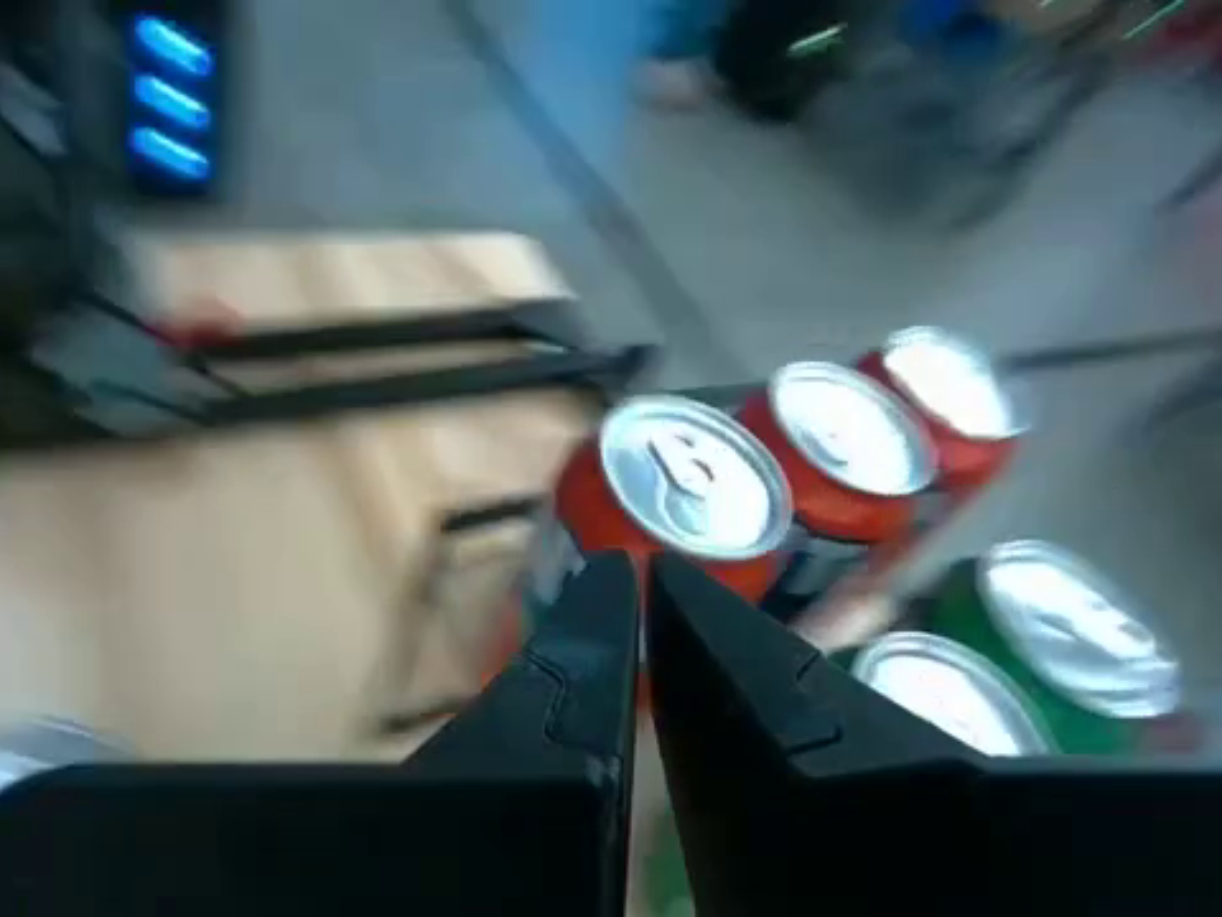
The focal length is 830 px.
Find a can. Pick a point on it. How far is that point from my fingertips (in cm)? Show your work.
Where the fingertips would meet: at (657, 593), depth ≈ 10.9 cm
Can: at (846, 441), depth ≈ 24.8 cm
Ahead = object depth - fingertip depth = 24.8 - 10.9 = 13.9 cm
Right of the fingertips ≈ 7.0 cm
Down from the fingertips ≈ -2.2 cm
Total distance = sqrt(ahead^2 + right^2 + down^2) = sqrt(13.9^2 + 7.0^2 + (-2.2)^2) = 15.7 cm
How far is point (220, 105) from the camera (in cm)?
166.6
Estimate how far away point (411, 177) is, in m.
2.20
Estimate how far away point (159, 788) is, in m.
0.04
